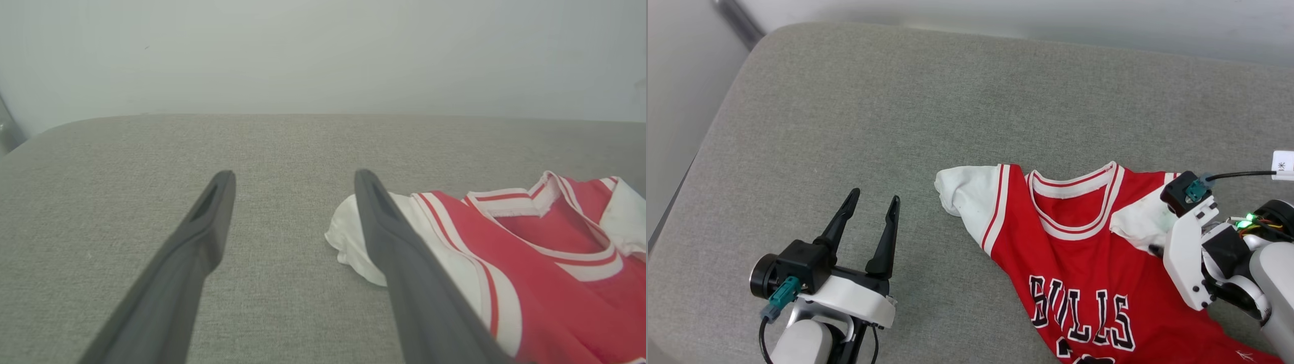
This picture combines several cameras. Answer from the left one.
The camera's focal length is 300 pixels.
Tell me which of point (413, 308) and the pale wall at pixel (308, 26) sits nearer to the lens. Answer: point (413, 308)
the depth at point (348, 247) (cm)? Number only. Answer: 21.9
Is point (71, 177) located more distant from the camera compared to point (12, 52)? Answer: no
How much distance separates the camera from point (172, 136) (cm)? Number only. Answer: 36.3
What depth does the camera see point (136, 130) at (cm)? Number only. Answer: 37.5
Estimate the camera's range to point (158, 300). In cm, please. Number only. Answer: 6.3
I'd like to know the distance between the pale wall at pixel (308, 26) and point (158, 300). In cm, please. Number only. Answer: 55.6
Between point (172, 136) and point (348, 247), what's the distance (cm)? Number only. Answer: 27.1
